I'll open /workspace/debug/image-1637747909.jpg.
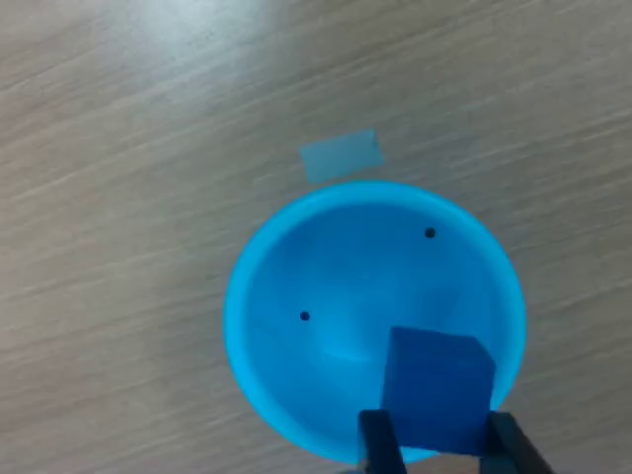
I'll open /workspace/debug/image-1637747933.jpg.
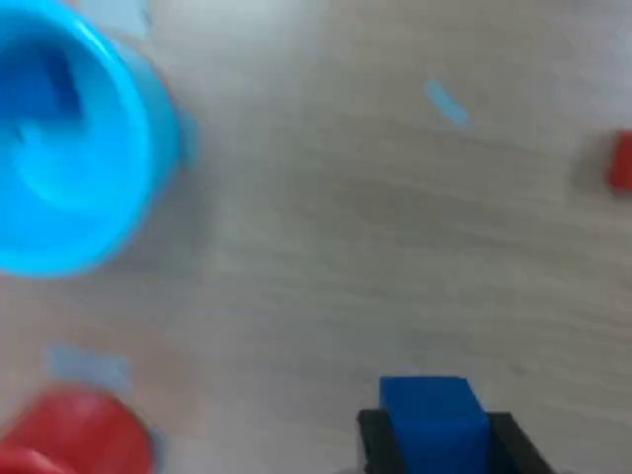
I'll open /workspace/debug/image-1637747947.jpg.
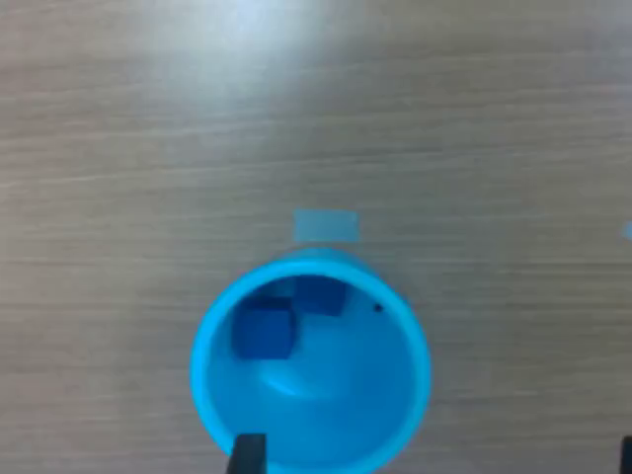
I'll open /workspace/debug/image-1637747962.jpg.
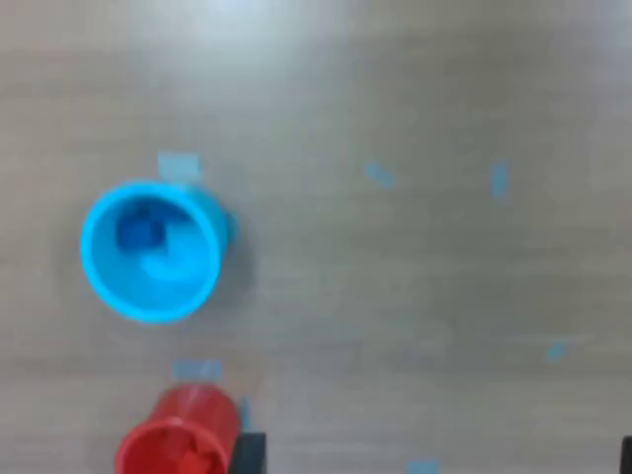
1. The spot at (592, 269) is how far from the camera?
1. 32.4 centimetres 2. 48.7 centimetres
2.
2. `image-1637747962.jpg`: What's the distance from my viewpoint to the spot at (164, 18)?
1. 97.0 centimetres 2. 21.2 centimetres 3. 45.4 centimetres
3.
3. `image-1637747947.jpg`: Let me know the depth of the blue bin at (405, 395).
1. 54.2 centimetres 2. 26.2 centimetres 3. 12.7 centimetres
2.
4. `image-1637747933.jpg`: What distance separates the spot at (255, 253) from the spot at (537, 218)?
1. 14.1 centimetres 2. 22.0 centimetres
1.
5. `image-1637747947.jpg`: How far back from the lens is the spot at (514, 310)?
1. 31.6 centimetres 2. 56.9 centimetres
1.
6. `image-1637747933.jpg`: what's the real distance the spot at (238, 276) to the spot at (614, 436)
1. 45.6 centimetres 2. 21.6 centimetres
2.
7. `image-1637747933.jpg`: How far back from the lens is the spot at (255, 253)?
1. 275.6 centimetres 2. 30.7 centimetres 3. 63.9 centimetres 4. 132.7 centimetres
2.
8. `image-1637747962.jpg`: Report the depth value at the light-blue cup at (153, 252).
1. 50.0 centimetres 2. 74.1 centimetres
1.
